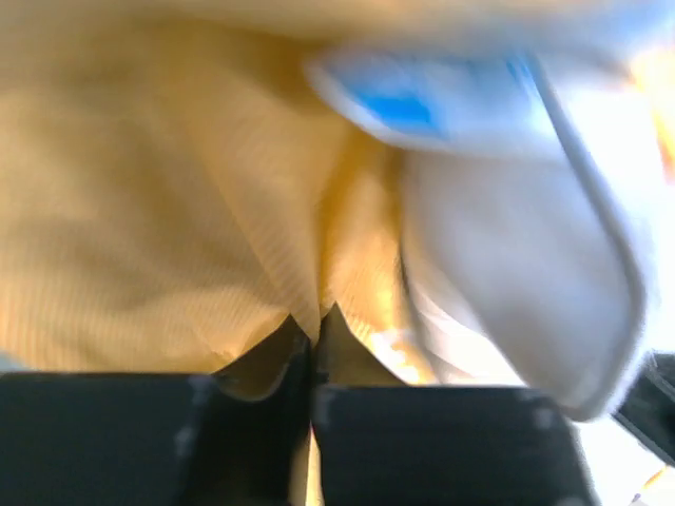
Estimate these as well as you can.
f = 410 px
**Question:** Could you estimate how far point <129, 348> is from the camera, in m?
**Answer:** The depth is 0.144 m.

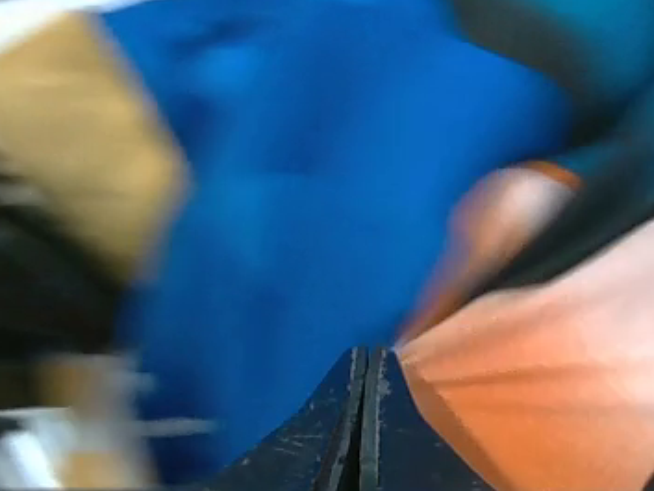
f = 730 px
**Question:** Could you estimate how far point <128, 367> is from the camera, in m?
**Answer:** The depth is 0.192 m.

